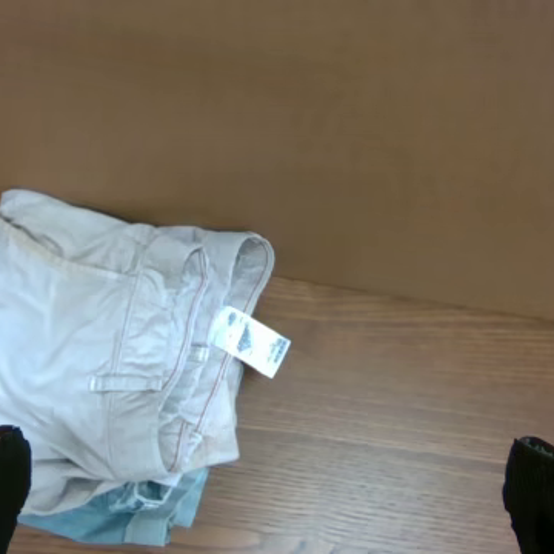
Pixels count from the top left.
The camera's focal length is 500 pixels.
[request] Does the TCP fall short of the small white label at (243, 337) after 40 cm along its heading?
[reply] no
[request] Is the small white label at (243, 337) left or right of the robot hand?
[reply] Easy: left.
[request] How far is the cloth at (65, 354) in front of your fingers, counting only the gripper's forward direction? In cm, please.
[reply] Roughly 26.1 cm.
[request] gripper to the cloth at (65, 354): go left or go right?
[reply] Left, that's it.
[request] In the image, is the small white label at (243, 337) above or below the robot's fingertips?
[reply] The small white label at (243, 337) appears above the robot's fingertips in the image.
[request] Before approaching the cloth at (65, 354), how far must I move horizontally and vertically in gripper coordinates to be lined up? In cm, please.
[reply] Move 16.6 cm to the left and 15.9 cm down.
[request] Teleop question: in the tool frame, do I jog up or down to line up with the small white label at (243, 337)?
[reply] It's down in the gripper's frame.
